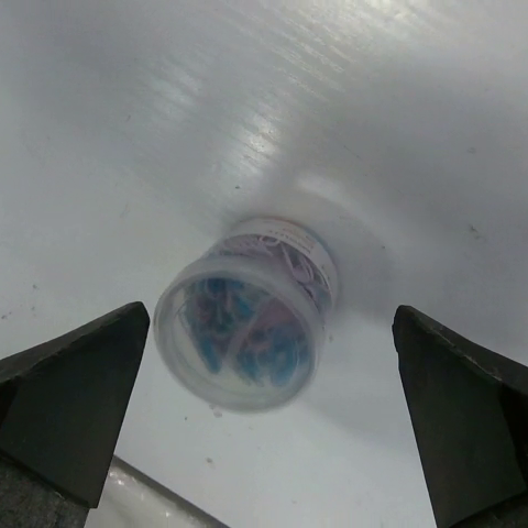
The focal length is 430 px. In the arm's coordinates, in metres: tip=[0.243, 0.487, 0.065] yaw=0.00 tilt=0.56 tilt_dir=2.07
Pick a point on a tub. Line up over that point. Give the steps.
Tub: at (242, 341)
Spot straight below the gripper: (268, 315)
Gap right in the image ≈ -0.007 m
Gap up in the image ≈ -0.008 m
Image right, in the arm's axes = (cos(yaw), sin(yaw)) = (cos(0.00), sin(0.00)) = (1.000, 0.000)
Image up, in the arm's axes = (-sin(yaw), cos(yaw)) = (0.000, 1.000)
Move = gap right × image right + gap up × image up = -0.007 × (1.000, 0.000) + (-0.008) × (0.000, 1.000) = (-0.007, -0.008) m
Target = tip + move = (0.243, 0.487) + (-0.007, -0.008) = (0.236, 0.479) m
Length of the move = √((-0.007)² + (-0.008)²) = 0.011 m
Lined up before moving (within 0.02 m)? 0.011 < 0.02, so yes
